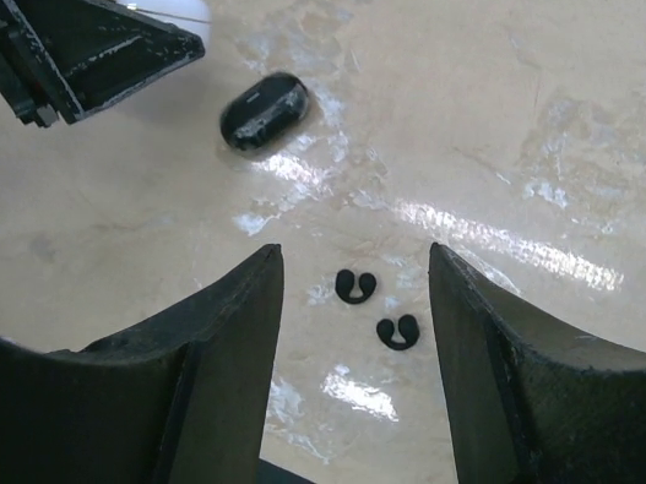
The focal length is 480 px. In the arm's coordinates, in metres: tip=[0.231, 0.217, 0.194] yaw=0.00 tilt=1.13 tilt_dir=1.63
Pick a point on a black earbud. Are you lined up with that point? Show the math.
Black earbud: at (407, 324)
Spot straight below the gripper: (394, 290)
Gap right in the picture ≈ 0.008 m
Gap up in the picture ≈ -0.022 m
Picture right, in the arm's axes = (cos(yaw), sin(yaw)) = (cos(0.00), sin(0.00)) = (1.000, 0.000)
Picture up, in the arm's axes = (-sin(yaw), cos(yaw)) = (0.000, 1.000)
Move = gap right × picture right + gap up × picture up = 0.008 × (1.000, 0.000) + (-0.022) × (0.000, 1.000) = (0.008, -0.022) m
New position = tip + move = (0.231, 0.217) + (0.008, -0.022) = (0.239, 0.195) m
Distance to move = √(0.008² + (-0.022)²) = 0.023 m
Lined up (within 0.02 m)? 0.023 ≥ 0.02, so no
